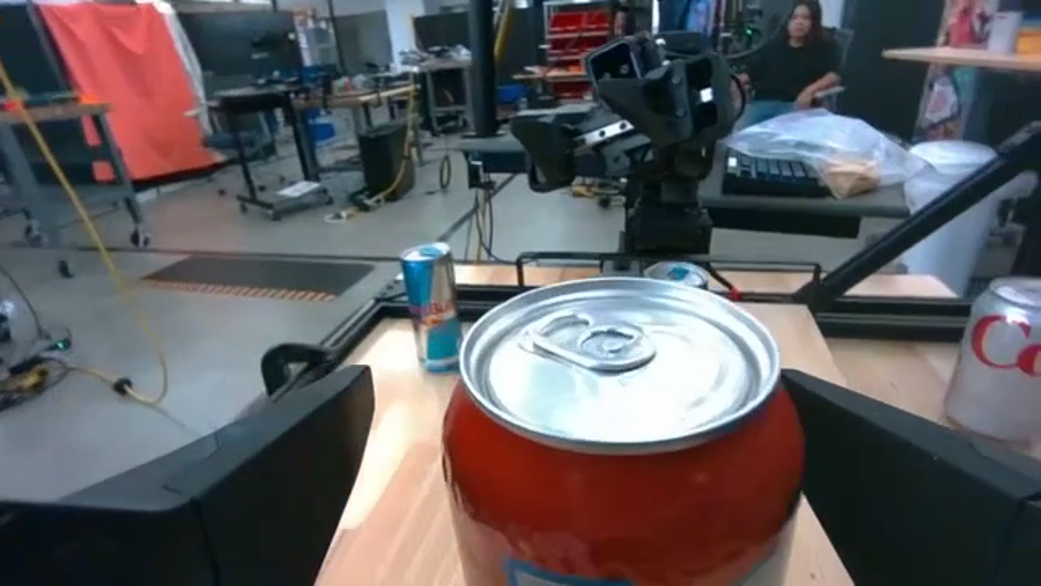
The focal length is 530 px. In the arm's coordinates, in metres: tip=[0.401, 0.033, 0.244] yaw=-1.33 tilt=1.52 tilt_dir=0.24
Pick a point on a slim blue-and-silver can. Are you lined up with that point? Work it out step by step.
Slim blue-and-silver can: at (428, 271)
Where the gripper would land if lowered vertically: (574, 389)
Gap right in the picture ≈ -0.114 m
Gap up in the picture ≈ 0.400 m
Picture right, in the arm's axes = (cos(yaw), sin(yaw)) = (cos(-1.33), sin(-1.33)) = (0.238, -0.971)
Picture up, in the arm's axes = (-sin(yaw), cos(yaw)) = (0.971, 0.238)
Move = gap right × picture right + gap up × picture up = -0.114 × (0.238, -0.971) + 0.400 × (0.971, 0.238) = (0.361, 0.206) m
Goal = tip + move = (0.401, 0.033) + (0.361, 0.206) = (0.762, 0.239) m
Length of the move = √(0.361² + 0.206²) = 0.416 m
Lined up (within 0.02 m)? 0.416 ≥ 0.02, so no
